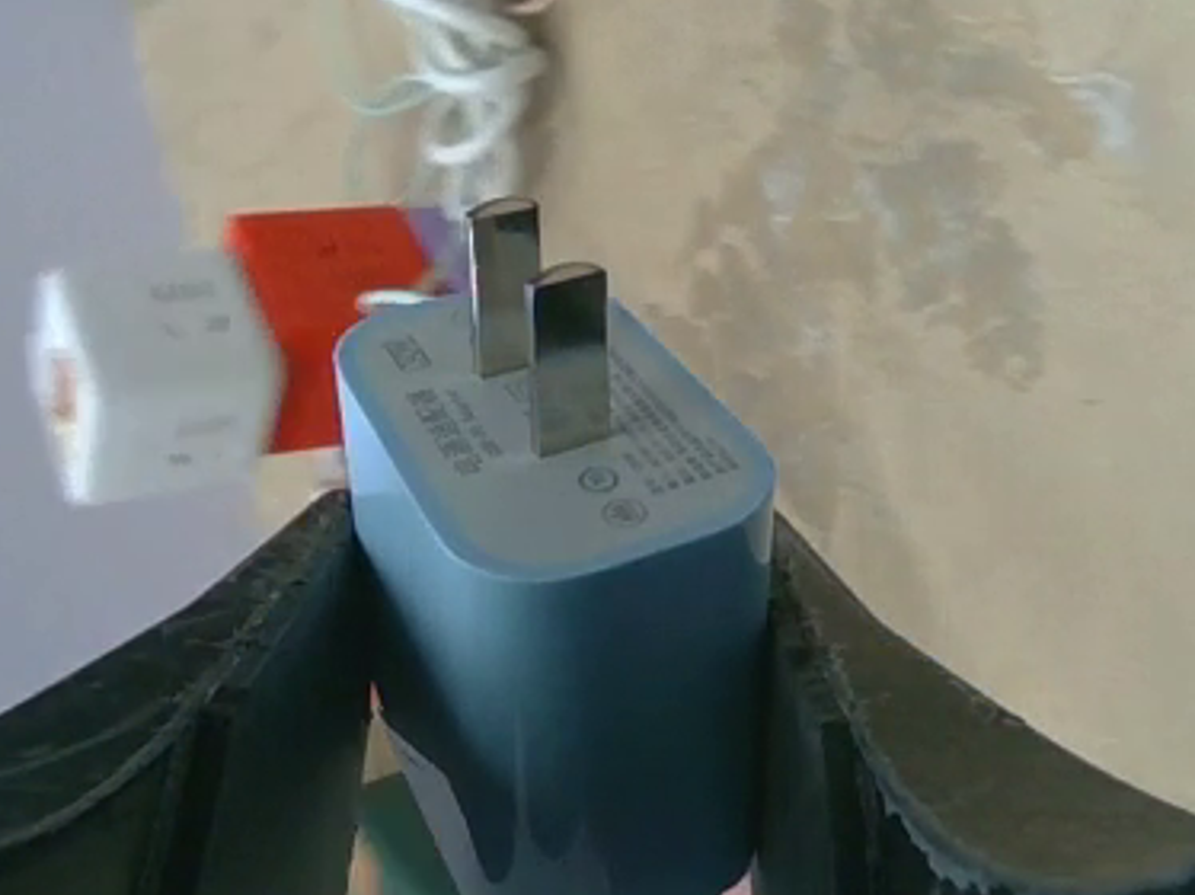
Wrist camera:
- the white plug seen at (x=158, y=362) physical width: 0.072 meters
- more remote of the white plug seen at (x=158, y=362) and the blue plug seen at (x=560, y=481): the white plug
- Distance (the white plug seen at (x=158, y=362), the blue plug seen at (x=560, y=481)): 0.317 meters
